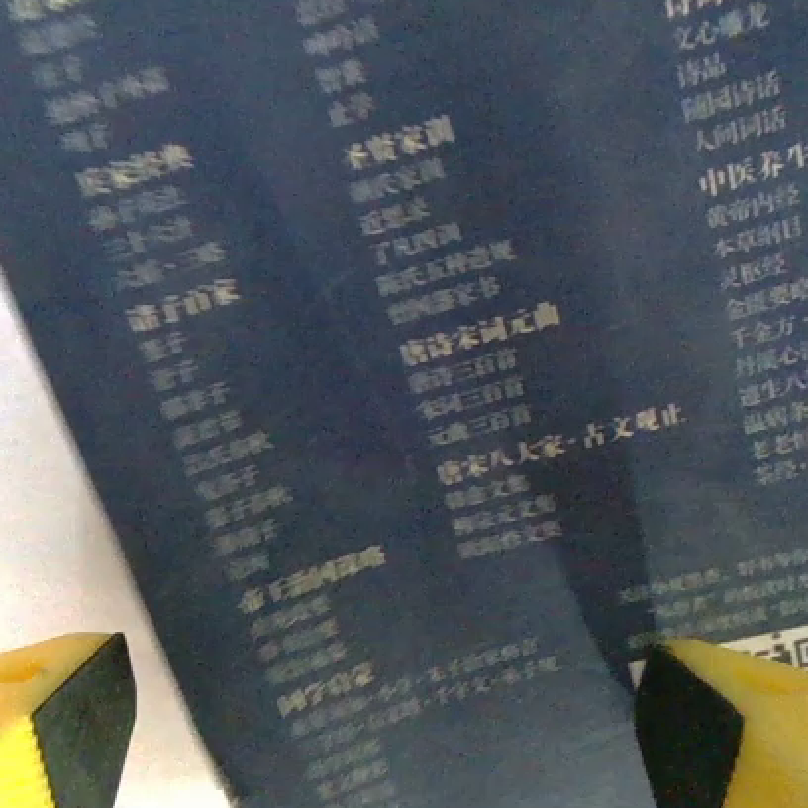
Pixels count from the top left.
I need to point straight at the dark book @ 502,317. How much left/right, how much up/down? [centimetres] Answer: 1.1 cm to the right and 4.4 cm up
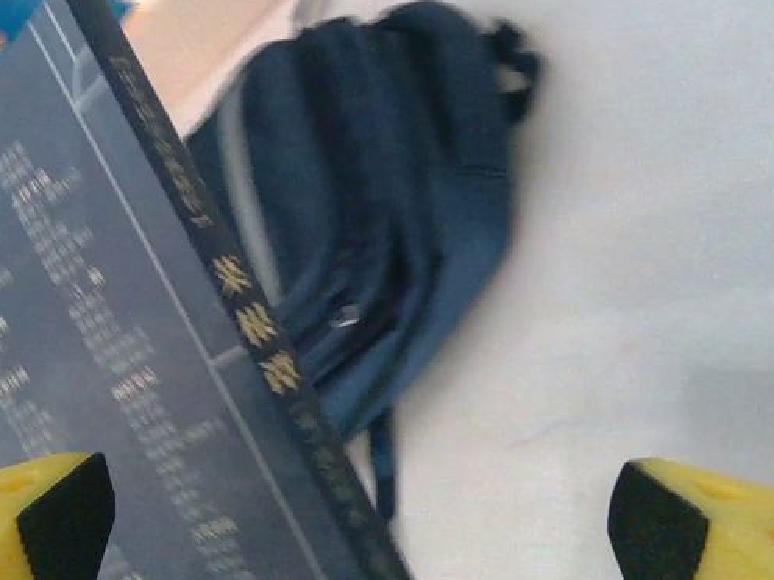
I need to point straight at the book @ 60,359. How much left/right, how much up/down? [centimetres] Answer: 5.7 cm to the left and 0.4 cm up
